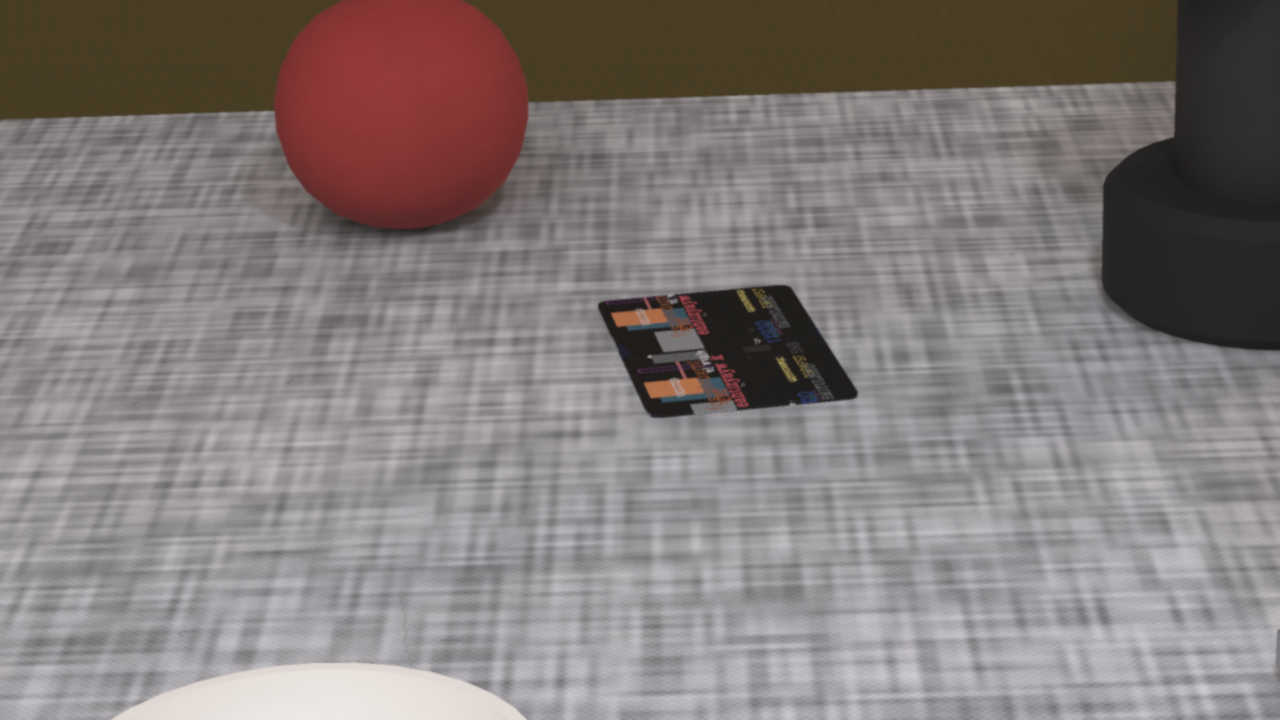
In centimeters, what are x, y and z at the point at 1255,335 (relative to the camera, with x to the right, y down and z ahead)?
(15.8, -0.6, 81.5)

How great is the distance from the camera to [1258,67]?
809 millimetres

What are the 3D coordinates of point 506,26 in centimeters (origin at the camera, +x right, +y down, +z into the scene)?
(-5.7, -14.2, 135.1)

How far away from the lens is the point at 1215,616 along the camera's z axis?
676mm

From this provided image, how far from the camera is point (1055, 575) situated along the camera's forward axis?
0.698 m

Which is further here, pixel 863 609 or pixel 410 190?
pixel 410 190

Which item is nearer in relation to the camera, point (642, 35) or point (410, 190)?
point (410, 190)

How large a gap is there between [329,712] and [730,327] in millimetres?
252

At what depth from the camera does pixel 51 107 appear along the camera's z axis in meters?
1.365

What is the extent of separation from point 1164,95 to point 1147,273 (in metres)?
0.221

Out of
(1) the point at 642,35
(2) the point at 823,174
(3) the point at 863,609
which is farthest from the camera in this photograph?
(1) the point at 642,35

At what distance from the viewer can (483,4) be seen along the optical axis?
1.348 meters

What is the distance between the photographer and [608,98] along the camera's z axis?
1.362 m

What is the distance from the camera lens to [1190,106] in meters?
0.827

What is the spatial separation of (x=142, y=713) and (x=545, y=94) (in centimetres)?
77.4

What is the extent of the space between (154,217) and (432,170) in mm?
102

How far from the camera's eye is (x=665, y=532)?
727mm
